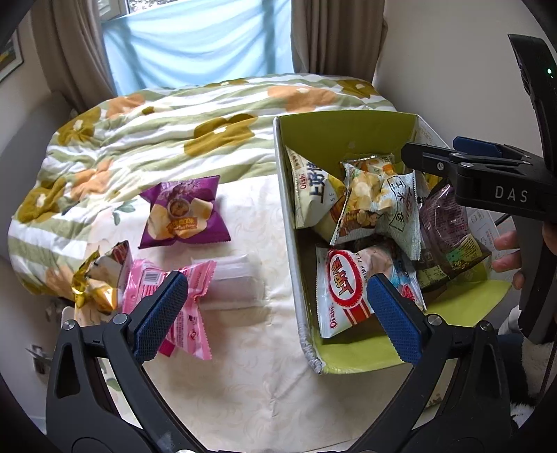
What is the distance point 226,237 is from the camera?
0.946 feet

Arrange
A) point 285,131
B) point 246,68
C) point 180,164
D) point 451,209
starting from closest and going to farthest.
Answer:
point 451,209 < point 285,131 < point 180,164 < point 246,68

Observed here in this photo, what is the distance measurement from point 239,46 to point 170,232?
3.948 feet

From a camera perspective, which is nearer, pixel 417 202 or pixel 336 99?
pixel 417 202

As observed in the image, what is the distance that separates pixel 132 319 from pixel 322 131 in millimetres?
307

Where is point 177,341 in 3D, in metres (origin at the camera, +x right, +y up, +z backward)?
(-0.096, -0.121, -0.161)

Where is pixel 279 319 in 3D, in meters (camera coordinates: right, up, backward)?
(0.002, -0.131, -0.243)

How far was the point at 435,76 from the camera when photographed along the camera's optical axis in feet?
1.903

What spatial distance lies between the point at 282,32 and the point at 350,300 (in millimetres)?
1339

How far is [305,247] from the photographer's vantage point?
0.965 ft

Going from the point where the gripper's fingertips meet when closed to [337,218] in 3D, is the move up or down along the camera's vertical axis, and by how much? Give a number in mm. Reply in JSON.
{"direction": "up", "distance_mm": 29}

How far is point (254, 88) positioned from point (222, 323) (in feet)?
3.012

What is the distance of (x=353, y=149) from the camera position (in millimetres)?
320

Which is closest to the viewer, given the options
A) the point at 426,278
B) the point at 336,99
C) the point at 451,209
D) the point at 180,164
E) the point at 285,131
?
the point at 451,209

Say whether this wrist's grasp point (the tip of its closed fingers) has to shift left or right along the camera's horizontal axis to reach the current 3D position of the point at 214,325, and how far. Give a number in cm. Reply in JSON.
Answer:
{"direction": "left", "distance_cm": 8.0}

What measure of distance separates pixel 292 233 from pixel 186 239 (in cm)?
16.7

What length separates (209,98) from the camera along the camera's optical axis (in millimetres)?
843

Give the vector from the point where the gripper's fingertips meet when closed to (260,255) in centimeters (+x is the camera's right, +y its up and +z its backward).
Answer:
(-2.4, -2.3, -16.3)

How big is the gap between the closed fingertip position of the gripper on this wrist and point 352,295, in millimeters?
109

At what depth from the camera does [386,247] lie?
213 mm

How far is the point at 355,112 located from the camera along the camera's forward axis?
0.908 ft

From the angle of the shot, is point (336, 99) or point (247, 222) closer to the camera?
point (247, 222)

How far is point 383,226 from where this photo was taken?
0.715 ft

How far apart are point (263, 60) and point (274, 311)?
1309 millimetres

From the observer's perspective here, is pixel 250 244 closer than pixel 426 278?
No

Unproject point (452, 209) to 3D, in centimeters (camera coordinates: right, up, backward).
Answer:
(20.1, 0.4, -18.7)

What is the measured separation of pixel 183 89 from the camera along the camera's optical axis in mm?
965
